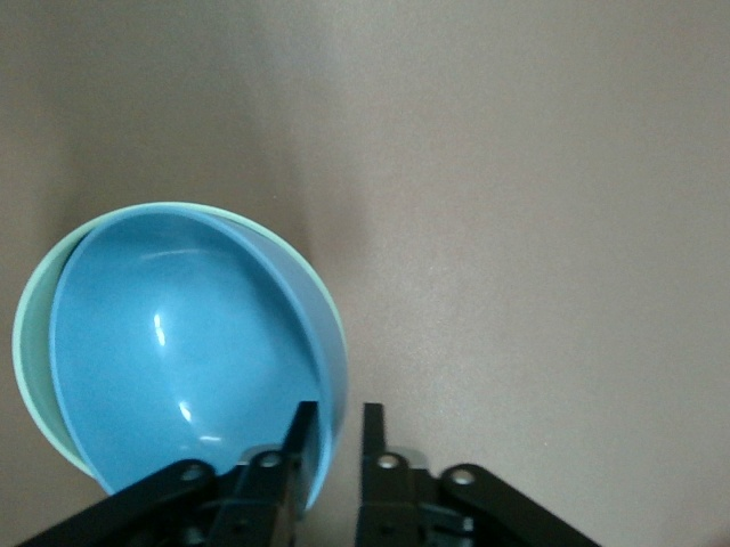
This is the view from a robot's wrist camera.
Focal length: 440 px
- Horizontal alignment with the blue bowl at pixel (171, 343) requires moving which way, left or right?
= left
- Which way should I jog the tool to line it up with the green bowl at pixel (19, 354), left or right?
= left
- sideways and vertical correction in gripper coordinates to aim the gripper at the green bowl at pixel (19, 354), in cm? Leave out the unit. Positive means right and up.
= [-12.5, 3.2]
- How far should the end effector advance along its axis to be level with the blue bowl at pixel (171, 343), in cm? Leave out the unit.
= 4.4
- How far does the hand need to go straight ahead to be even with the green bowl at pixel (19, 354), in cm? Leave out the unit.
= 0.8
